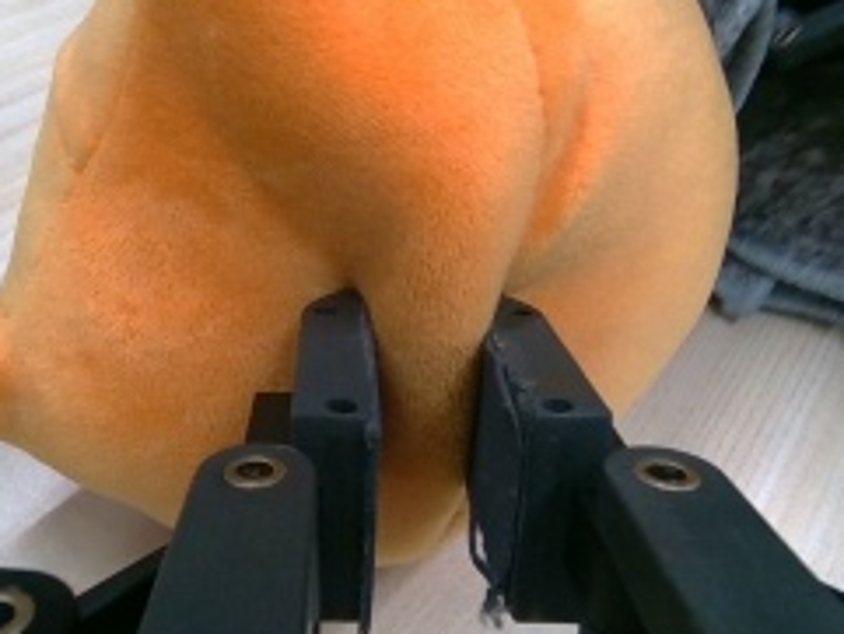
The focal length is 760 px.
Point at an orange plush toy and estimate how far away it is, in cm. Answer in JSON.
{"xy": [390, 92], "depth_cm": 10.0}
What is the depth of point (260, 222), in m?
0.099
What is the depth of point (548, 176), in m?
0.115
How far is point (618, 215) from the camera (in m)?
0.122
